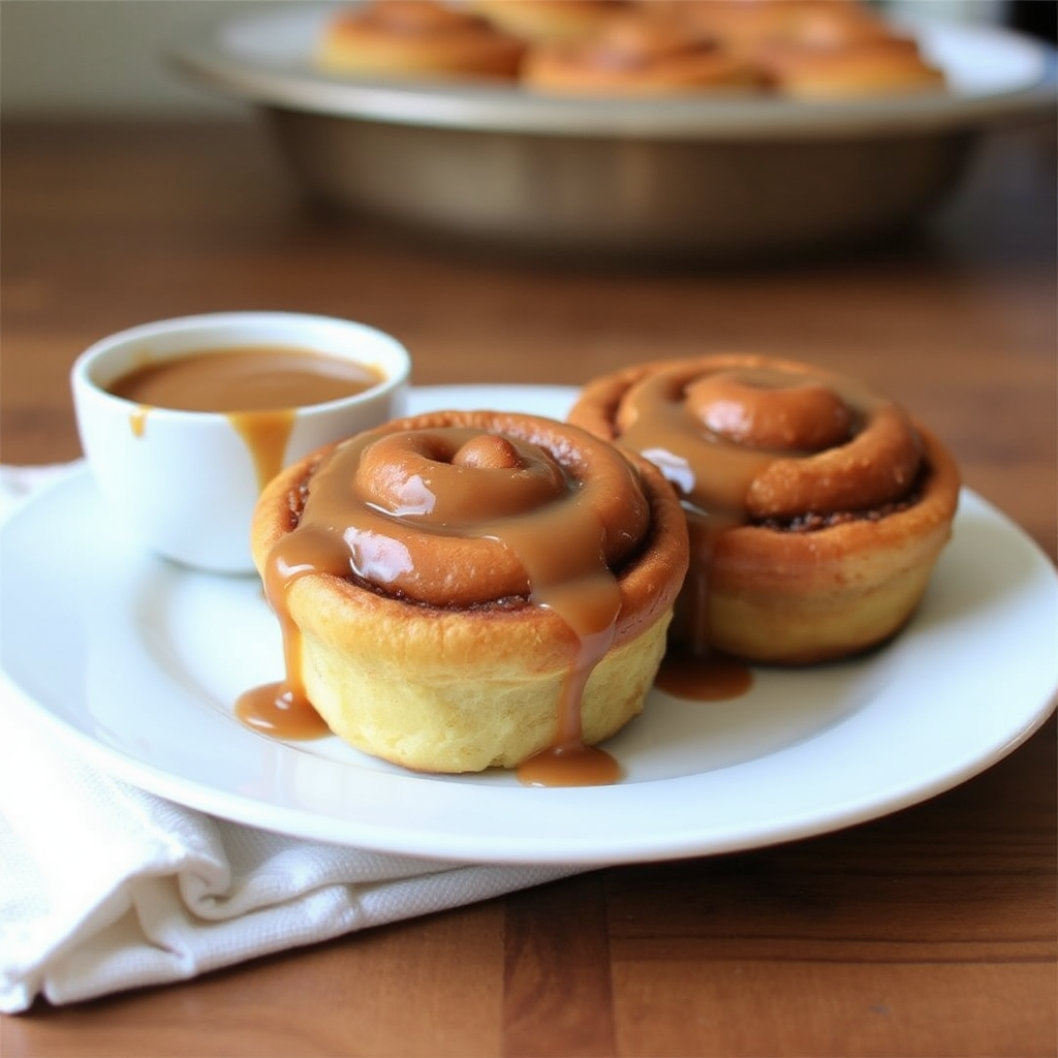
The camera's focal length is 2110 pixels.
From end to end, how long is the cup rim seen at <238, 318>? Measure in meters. Roughly 0.074 meters.
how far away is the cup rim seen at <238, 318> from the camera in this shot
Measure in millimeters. 479 millimeters.
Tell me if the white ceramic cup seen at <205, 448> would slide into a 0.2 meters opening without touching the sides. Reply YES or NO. YES
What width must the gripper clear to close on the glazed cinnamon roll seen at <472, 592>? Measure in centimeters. 7.2 centimeters
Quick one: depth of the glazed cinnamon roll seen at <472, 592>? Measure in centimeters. I'd estimate 36.2 centimeters.
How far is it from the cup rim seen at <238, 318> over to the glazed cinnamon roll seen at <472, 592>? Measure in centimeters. Somewhere around 14.3 centimeters.
